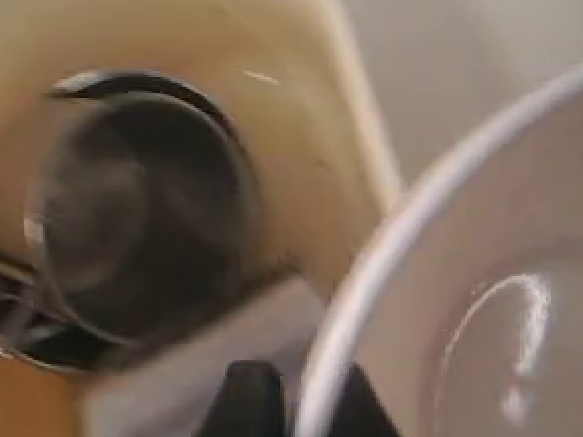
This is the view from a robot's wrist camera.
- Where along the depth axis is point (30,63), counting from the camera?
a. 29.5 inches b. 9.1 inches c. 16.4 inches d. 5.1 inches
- c.
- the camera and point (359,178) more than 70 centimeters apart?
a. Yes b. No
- b.
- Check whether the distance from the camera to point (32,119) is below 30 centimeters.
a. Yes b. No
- b.
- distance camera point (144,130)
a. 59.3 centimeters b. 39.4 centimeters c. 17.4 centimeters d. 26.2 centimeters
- b.
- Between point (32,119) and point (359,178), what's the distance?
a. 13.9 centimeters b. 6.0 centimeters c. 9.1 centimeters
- a.
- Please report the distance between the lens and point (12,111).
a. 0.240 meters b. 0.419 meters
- b.
